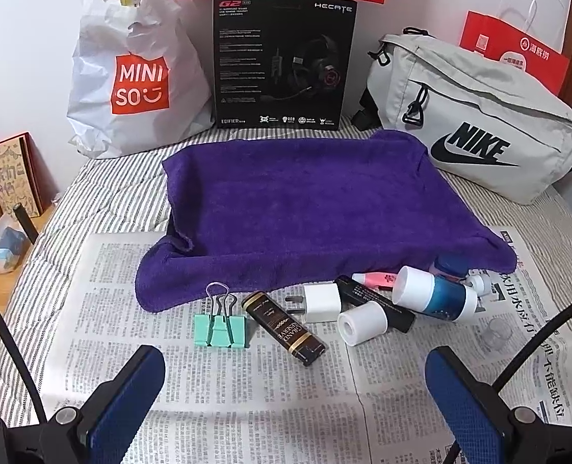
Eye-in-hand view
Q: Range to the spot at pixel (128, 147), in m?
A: About 0.436 meters
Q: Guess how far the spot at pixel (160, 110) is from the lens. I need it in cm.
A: About 39.8 centimeters
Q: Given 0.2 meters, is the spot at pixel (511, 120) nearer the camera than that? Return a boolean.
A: False
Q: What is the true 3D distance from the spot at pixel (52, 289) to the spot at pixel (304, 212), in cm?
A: About 29.8 centimeters
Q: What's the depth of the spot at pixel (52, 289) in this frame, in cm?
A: About 26.6 centimeters
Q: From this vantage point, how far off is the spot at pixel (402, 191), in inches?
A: About 15.5 inches
